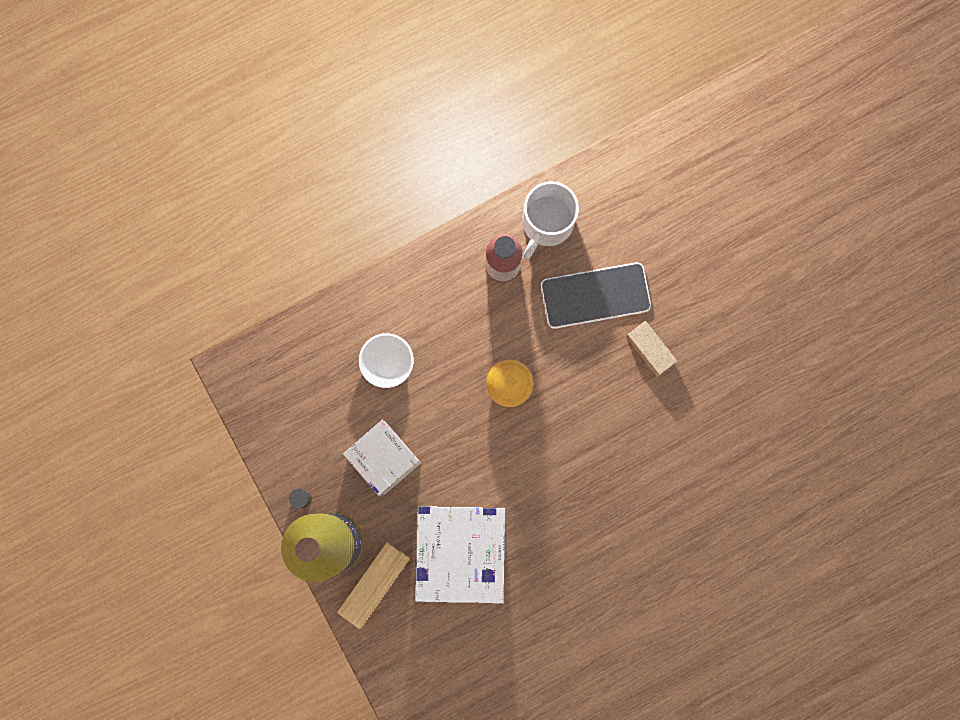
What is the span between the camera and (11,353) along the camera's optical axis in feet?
8.487

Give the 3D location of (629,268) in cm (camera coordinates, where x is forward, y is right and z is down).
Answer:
(199.0, 22.5, -13.8)

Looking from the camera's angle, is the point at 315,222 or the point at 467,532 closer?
the point at 467,532

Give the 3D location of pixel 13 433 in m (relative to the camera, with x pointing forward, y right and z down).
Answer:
(2.569, -0.906, 0.143)

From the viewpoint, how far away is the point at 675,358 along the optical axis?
195.5 cm

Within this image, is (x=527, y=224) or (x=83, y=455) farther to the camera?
(x=83, y=455)

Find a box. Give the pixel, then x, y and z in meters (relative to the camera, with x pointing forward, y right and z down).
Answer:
(651, 348), at (1.956, 0.254, -0.017)

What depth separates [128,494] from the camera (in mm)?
2557

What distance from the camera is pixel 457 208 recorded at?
262.2 centimetres

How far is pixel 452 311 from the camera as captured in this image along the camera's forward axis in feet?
6.529

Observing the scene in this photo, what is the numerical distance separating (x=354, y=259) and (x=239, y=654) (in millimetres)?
794

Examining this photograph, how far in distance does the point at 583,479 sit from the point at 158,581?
3.260ft

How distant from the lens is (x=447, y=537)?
1.873 m

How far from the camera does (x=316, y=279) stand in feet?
8.546

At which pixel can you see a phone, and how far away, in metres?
[595, 295], 1.985 metres

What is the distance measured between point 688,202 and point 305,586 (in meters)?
1.076

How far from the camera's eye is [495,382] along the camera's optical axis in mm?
1919

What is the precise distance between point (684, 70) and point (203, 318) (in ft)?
3.536
